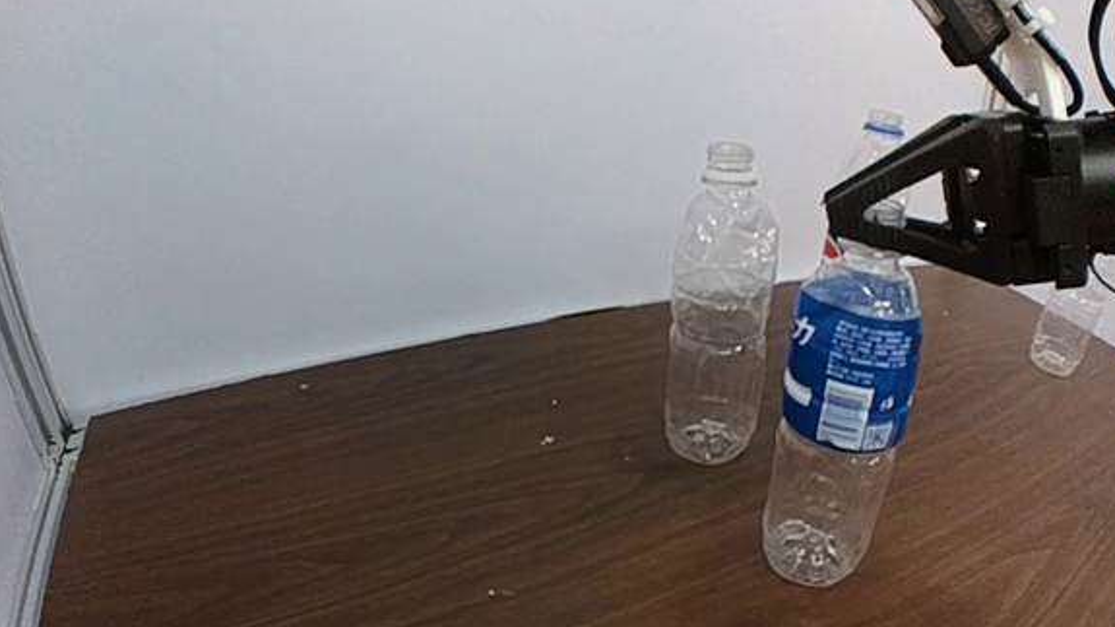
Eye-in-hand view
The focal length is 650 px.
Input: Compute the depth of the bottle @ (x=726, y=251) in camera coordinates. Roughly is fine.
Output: 36 centimetres
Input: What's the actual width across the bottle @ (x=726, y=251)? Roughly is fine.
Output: 6 centimetres
